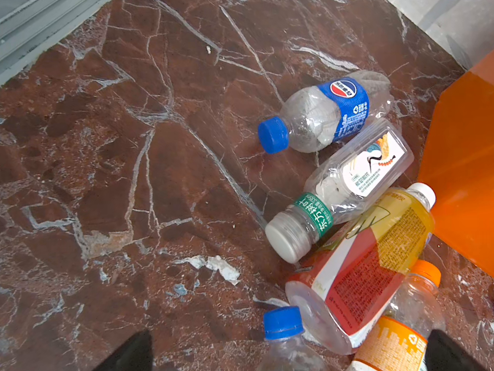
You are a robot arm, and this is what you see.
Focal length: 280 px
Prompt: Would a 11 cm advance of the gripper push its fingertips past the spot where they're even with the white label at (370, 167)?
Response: No.

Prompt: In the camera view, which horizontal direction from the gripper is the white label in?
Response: right

